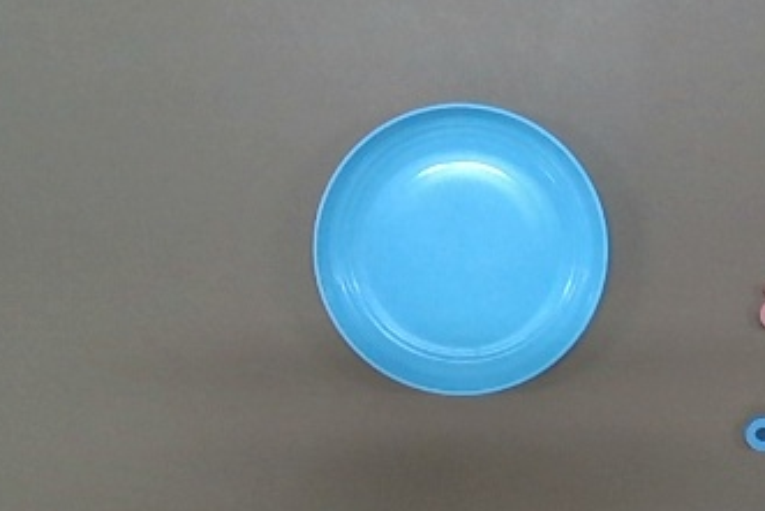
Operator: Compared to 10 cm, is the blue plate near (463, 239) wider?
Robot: yes
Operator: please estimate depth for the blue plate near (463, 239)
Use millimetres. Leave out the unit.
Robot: 623
